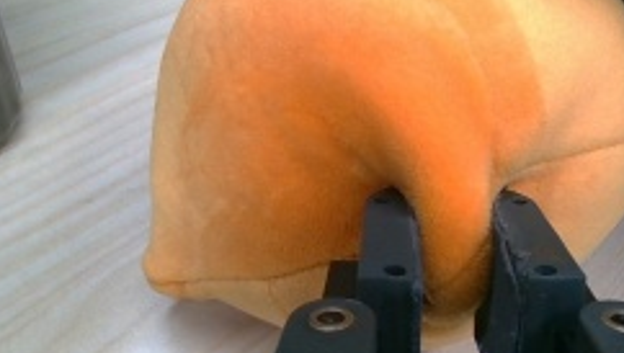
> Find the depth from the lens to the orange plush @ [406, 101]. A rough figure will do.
83 millimetres
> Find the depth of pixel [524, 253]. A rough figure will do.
77 millimetres
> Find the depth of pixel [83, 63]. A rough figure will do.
238 millimetres
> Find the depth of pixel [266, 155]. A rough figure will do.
99 millimetres
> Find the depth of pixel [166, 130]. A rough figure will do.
122 millimetres
